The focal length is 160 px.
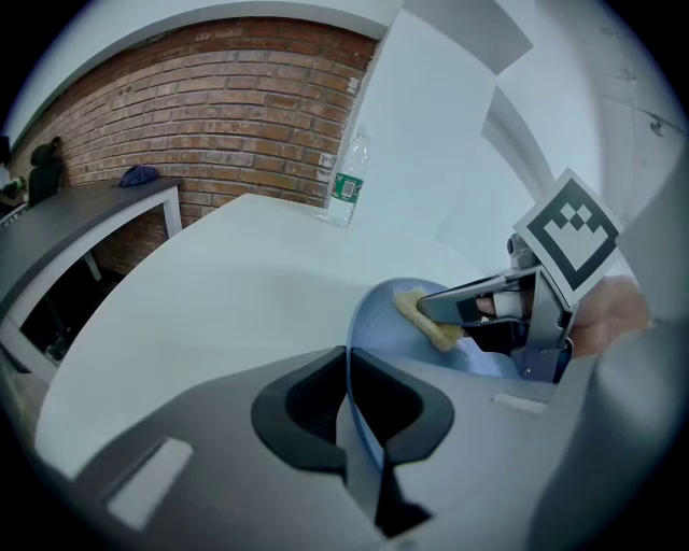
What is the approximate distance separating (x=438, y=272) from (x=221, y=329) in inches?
15.80

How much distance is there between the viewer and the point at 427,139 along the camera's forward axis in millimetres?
382

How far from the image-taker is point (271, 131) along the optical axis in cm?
44.2

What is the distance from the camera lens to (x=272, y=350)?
118 mm

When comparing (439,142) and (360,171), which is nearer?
(360,171)

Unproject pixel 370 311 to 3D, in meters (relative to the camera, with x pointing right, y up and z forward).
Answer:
(0.024, -0.041, 0.163)

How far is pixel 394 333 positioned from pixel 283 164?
661 mm

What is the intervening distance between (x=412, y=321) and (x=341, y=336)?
8.5 centimetres

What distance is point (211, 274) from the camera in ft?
0.50

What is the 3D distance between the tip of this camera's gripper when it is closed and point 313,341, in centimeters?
4.7

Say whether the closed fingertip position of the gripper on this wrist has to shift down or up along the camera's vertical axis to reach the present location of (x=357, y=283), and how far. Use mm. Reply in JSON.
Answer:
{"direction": "up", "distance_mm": 37}

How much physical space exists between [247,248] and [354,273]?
0.534ft

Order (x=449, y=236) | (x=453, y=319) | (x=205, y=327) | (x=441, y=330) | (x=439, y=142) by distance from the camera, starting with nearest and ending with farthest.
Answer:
(x=205, y=327), (x=453, y=319), (x=441, y=330), (x=439, y=142), (x=449, y=236)

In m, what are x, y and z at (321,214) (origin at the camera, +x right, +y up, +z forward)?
(-0.070, 0.154, 0.420)

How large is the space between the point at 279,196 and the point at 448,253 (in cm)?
68.5

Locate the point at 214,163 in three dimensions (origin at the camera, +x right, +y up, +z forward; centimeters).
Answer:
(-51.1, 42.0, 45.0)

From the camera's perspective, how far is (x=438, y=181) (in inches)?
18.50

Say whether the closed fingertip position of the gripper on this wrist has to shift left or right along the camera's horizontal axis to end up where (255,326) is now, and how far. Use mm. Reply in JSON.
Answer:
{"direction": "left", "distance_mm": 89}

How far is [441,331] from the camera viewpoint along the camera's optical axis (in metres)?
0.16

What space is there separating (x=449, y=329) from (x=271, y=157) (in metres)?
0.72

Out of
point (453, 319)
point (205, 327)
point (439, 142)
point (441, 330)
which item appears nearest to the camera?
point (205, 327)

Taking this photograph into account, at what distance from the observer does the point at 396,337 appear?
16.3cm

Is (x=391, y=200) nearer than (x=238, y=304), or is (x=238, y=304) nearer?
(x=238, y=304)

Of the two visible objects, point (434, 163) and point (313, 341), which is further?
point (434, 163)

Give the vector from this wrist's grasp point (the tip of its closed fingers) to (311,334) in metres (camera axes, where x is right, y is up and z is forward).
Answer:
(-0.041, -0.004, 0.032)

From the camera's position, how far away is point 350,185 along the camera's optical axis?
321 millimetres

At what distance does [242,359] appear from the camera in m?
0.10
